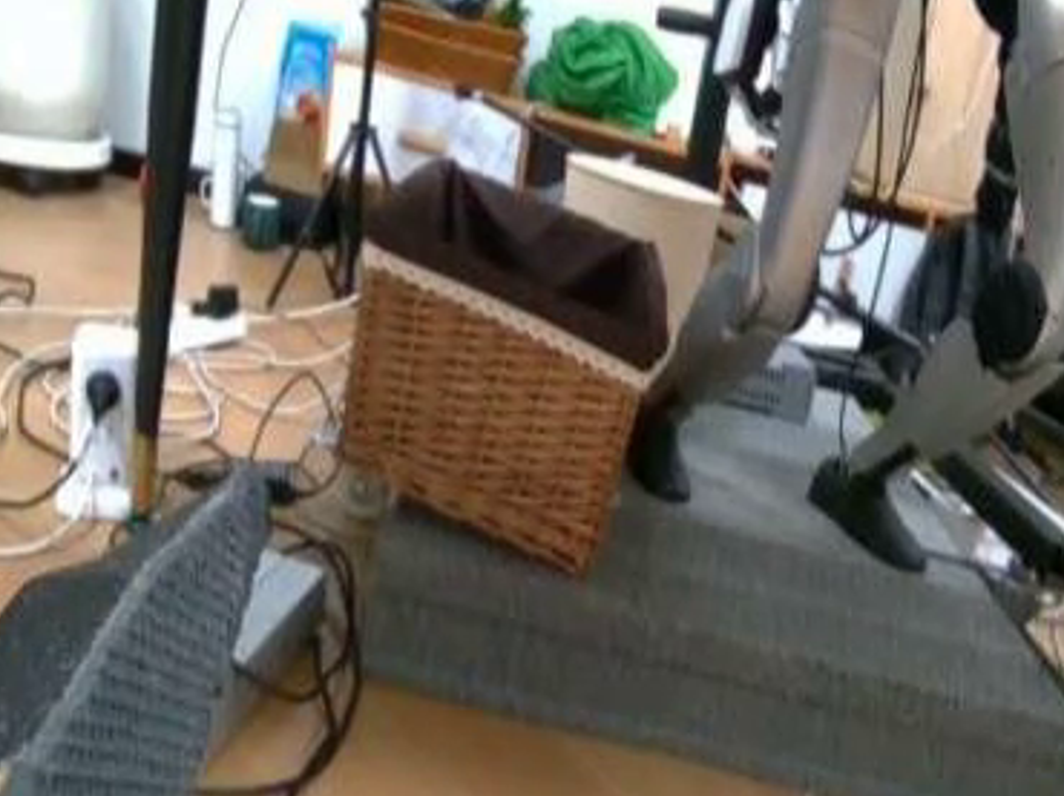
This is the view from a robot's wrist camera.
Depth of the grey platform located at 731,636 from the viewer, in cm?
About 96.7 centimeters.
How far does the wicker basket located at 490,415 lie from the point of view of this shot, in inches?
About 37.8 inches.
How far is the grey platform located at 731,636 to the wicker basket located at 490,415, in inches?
About 11.9 inches.
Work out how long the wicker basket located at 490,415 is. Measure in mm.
About 285 millimeters.
